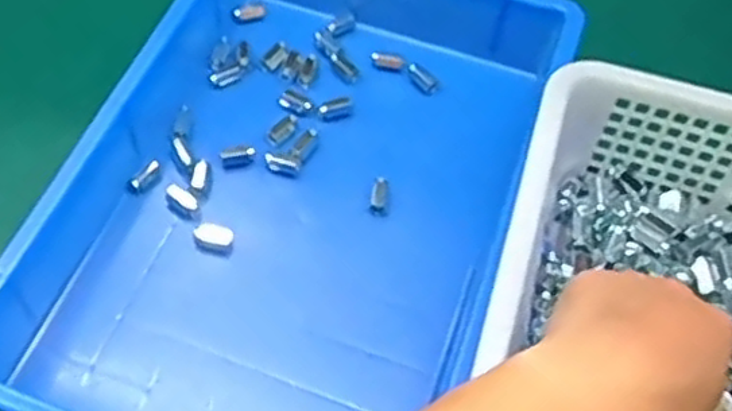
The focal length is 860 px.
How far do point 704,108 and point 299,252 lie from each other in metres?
0.24

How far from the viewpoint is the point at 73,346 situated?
1.558ft

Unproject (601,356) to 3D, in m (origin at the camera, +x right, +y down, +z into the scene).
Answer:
(0.093, 0.060, 0.353)

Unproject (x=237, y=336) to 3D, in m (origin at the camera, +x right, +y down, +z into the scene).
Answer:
(-0.075, 0.076, 0.491)

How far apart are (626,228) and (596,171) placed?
0.141 feet

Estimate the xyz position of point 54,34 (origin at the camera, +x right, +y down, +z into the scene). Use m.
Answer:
(-0.237, -0.130, 0.630)

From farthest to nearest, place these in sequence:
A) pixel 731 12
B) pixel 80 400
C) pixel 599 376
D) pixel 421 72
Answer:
pixel 731 12 → pixel 421 72 → pixel 80 400 → pixel 599 376

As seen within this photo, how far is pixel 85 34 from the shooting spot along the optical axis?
626mm

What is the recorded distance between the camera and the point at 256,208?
523 millimetres

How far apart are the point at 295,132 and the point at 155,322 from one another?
0.499ft

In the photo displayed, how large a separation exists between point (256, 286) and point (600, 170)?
0.22 meters

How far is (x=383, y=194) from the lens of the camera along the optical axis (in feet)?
1.74

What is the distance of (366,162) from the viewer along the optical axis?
546 millimetres

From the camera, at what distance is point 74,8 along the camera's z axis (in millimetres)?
643

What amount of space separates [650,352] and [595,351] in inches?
0.96

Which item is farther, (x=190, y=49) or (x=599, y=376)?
(x=190, y=49)

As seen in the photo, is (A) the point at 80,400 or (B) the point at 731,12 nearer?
(A) the point at 80,400

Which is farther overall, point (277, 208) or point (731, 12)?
point (731, 12)

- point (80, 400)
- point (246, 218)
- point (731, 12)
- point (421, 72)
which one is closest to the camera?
point (80, 400)

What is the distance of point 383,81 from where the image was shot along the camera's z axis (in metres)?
0.58

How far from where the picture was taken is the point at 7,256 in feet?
1.47

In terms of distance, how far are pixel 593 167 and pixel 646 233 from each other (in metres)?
0.05

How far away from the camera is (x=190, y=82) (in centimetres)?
55.6
